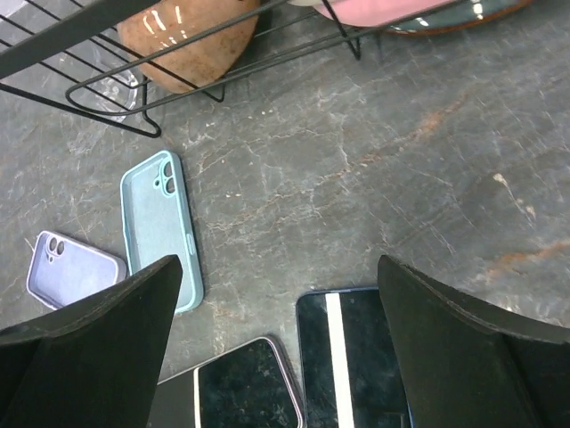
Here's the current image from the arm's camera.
Suppose the image is mirrored so that its left and right trade places. Is the light blue case at column 157, row 225 then on the left or right side?
[A] left
[B] right
Answer:
[B]
Would the purple case at column 69, row 269 be cut away before the middle if you cropped the photo bit by bit from its left side?
[A] no
[B] yes
Answer:
[B]
